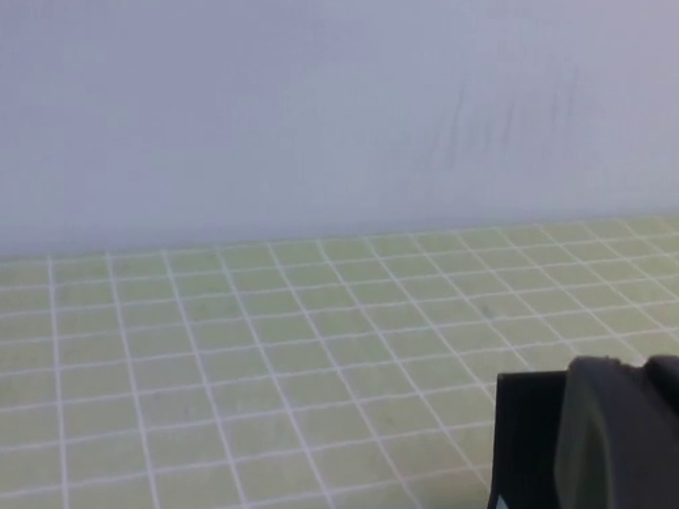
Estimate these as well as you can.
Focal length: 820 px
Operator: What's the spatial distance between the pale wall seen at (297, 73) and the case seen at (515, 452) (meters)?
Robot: 0.388
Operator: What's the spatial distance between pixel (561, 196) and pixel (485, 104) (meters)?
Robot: 0.149
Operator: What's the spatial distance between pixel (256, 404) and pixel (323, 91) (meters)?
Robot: 0.288
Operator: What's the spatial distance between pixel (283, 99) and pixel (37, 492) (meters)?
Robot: 0.375
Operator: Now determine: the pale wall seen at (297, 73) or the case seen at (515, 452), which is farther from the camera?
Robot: pale wall
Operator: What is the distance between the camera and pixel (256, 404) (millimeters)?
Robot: 549
